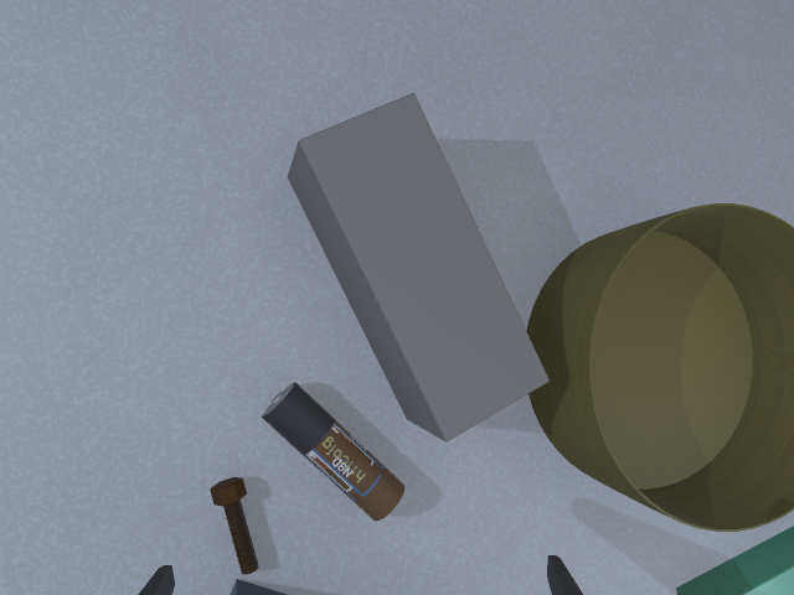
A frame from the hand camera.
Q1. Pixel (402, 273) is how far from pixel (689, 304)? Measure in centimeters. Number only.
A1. 19

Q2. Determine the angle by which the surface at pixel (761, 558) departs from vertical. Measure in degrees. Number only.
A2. 0

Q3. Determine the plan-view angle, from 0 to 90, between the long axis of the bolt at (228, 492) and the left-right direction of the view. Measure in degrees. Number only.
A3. 75

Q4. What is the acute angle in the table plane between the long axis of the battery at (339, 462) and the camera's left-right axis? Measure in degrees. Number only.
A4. 44

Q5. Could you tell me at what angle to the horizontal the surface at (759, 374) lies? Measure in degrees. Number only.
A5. 86

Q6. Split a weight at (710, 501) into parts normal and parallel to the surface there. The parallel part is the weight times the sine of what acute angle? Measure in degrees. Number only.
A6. 88

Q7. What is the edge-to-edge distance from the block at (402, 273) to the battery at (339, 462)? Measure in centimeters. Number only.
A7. 2

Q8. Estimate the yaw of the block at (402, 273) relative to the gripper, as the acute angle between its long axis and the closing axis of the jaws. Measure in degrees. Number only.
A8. 65

